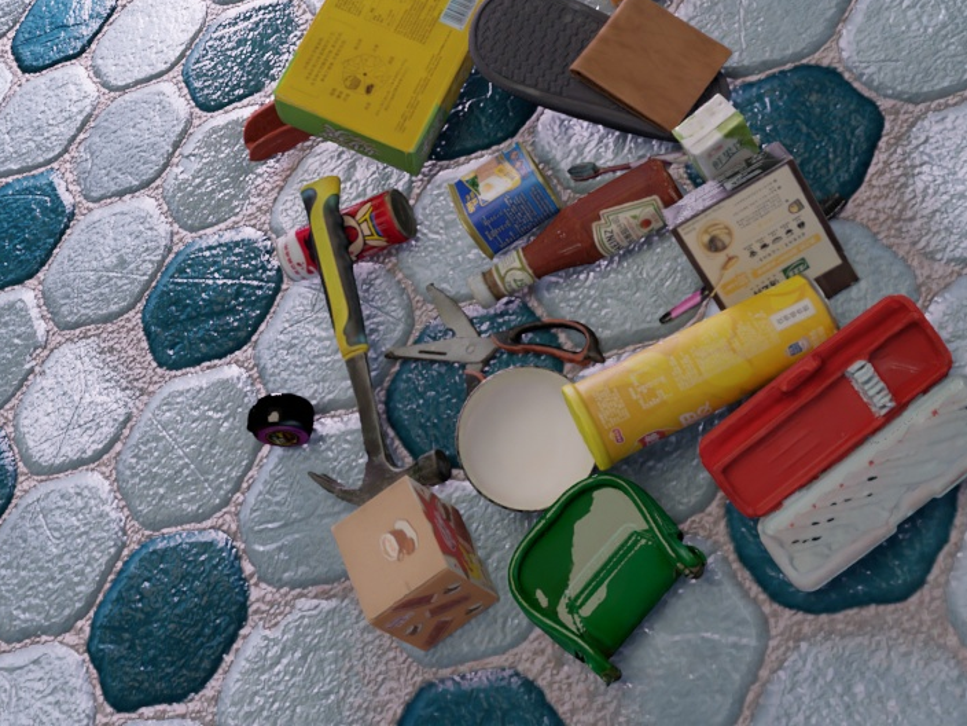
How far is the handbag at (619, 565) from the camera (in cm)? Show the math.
Edges: (658, 502), (549, 637)
Physical size: about 13.2 cm
Size in the image = sqrt((658 - 549)^2 + (637 - 502)^2) = 174 px
Focal length: about 1260 px
Distance = focal length * physical size / size in the image = 1260 * 13.2 / 174 = 95.6 cm
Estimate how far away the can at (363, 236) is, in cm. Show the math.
Edges: (279, 264), (412, 209)
Physical size: about 14.2 cm
Size in the image = sqrt((412 - 279)^2 + (264 - 209)^2) = 144 px
Distance = focal length * physical size / size in the image = 1260 * 14.2 / 144 = 124.2 cm
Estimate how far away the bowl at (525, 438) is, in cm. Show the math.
Edges: (530, 366), (530, 512)
Physical size: about 12.0 cm
Size in the image = 512 - 366 = 146 px
Distance = focal length * physical size / size in the image = 1260 * 12.0 / 146 = 103.6 cm
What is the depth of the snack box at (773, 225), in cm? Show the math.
Edges: (765, 146), (846, 289)
Physical size: about 13.4 cm
Size in the image = sqrt((846 - 765)^2 + (289 - 146)^2) = 164 px
Distance = focal length * physical size / size in the image = 1260 * 13.4 / 164 = 103.0 cm
